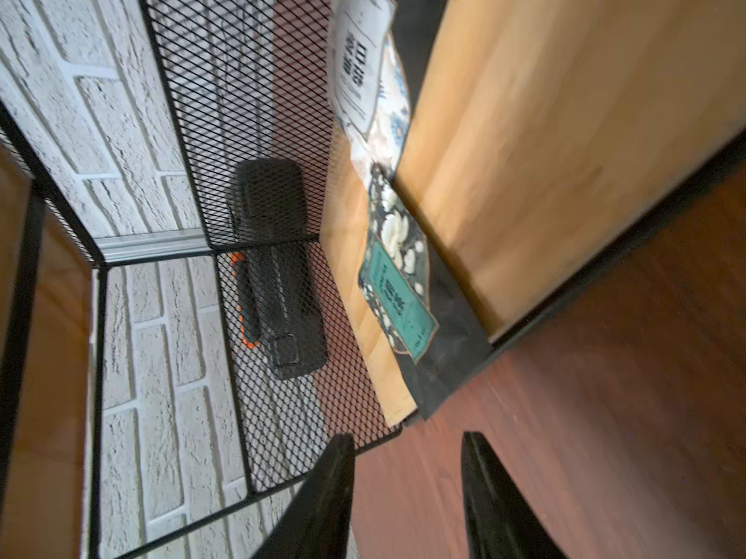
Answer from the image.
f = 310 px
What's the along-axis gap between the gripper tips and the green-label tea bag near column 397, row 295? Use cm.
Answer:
approx. 6.3 cm
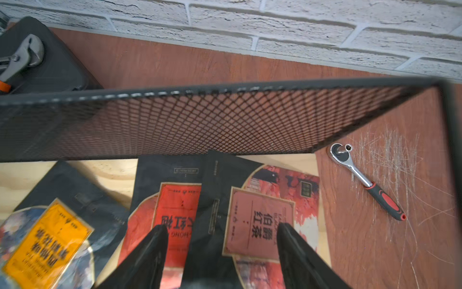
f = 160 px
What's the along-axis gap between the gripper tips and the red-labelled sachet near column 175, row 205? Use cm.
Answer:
approx. 2.6 cm
